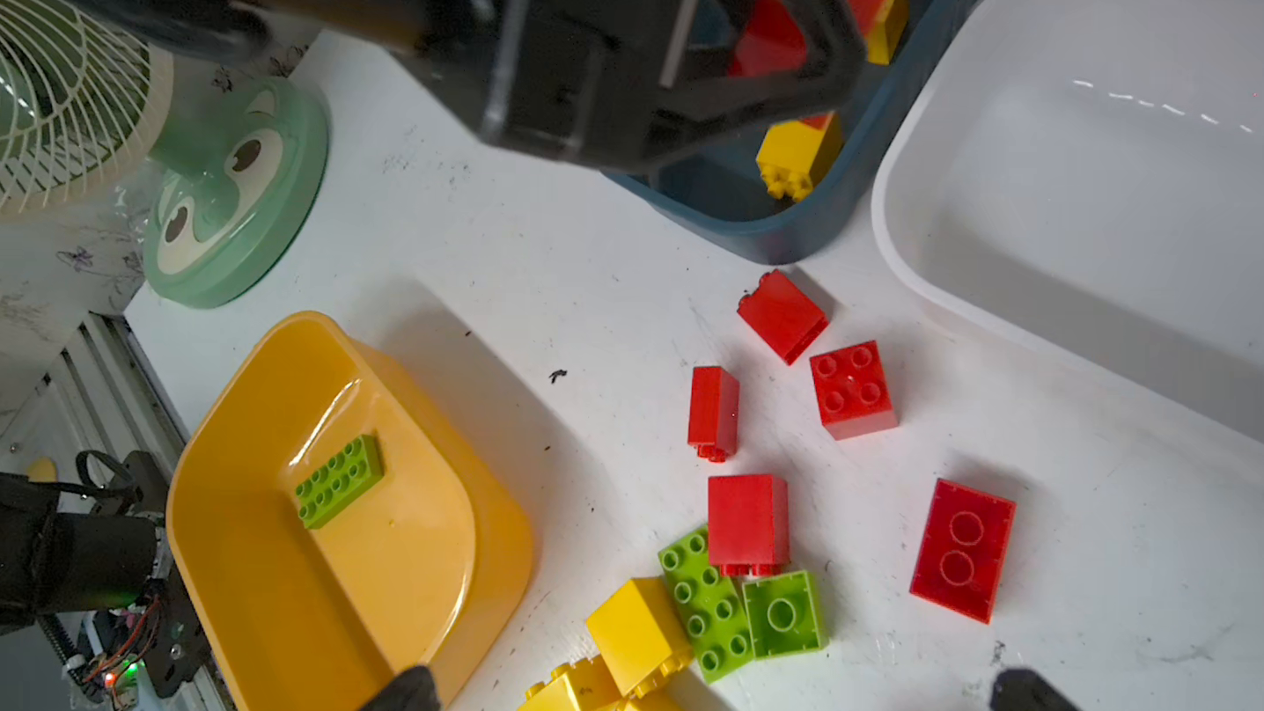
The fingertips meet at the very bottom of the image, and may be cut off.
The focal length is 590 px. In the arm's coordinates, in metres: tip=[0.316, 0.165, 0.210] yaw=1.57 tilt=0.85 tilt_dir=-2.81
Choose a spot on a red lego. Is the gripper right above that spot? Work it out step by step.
Red lego: pixel (966, 538)
Where the gripper would land: (854, 620)
Error right in the picture ~ 0.052 m
Error up in the picture ~ 0.033 m
Picture right, in the arm's axes = (cos(yaw), sin(yaw)) = (cos(1.57), sin(1.57)) = (0.001, 1.000)
Picture up, in the arm's axes = (-sin(yaw), cos(yaw)) = (-1.000, 0.001)
Move = error right * picture right + error up * picture up = 0.052 * (0.001, 1.000) + 0.033 * (-1.000, 0.001) = (-0.033, 0.052) m
Goal = tip + move = (0.316, 0.165) + (-0.033, 0.052) = (0.283, 0.217) m
Distance to move = sqrt((-0.033)**2 + 0.052**2) = 0.062 m
Lined up (within 0.02 m)? 0.062 >= 0.02, so no
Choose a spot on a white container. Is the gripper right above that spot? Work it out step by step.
White container: pixel (1212, 175)
Where the gripper would land: (854, 620)
Error right in the picture ~ 0.175 m
Error up in the picture ~ 0.182 m
Picture right, in the arm's axes = (cos(yaw), sin(yaw)) = (cos(1.57), sin(1.57)) = (0.001, 1.000)
Picture up, in the arm's axes = (-sin(yaw), cos(yaw)) = (-1.000, 0.001)
Move = error right * picture right + error up * picture up = 0.175 * (0.001, 1.000) + 0.182 * (-1.000, 0.001) = (-0.182, 0.175) m
Goal = tip + move = (0.316, 0.165) + (-0.182, 0.175) = (0.134, 0.340) m
Distance to move = sqrt((-0.182)**2 + 0.175**2) = 0.252 m
Lined up (within 0.02 m)? 0.252 >= 0.02, so no
